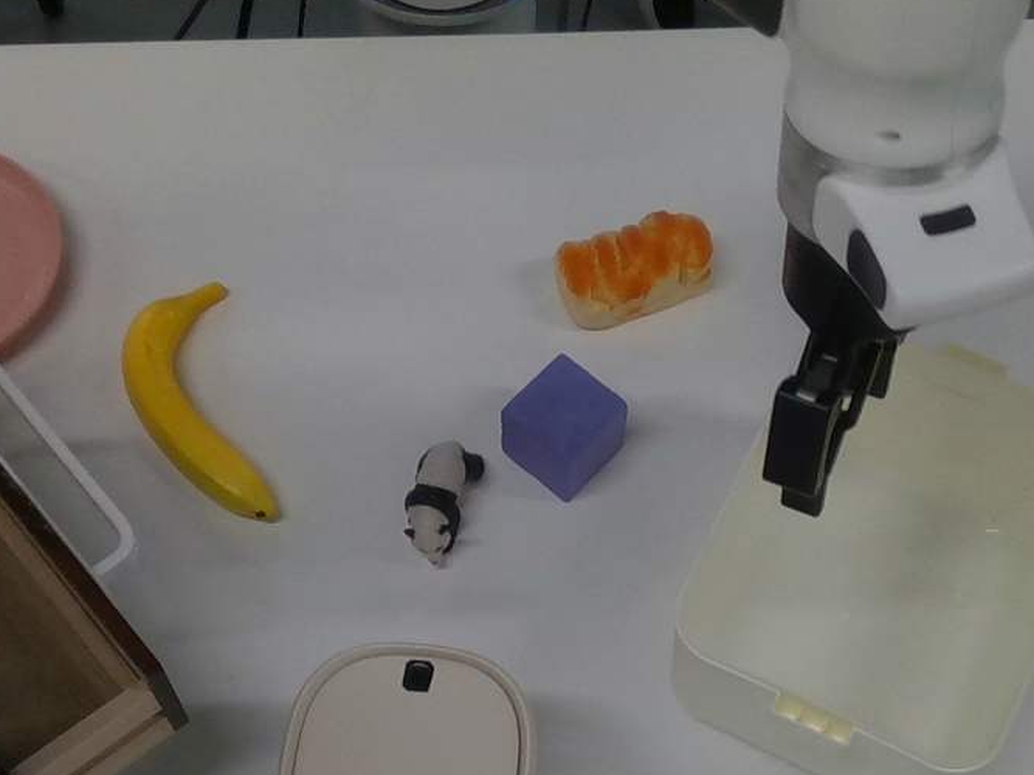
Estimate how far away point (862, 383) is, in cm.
65.8
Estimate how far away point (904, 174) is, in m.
0.542
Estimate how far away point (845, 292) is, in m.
0.607
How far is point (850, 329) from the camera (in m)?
0.622
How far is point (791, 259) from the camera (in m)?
0.627
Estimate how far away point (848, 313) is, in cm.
61.5
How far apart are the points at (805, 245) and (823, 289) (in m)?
0.022
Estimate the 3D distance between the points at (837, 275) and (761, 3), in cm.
11.9
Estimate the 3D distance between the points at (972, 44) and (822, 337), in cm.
16.1
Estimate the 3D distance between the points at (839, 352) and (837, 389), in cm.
2.3
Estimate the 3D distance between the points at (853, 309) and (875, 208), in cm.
7.2
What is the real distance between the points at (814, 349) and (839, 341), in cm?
1.5
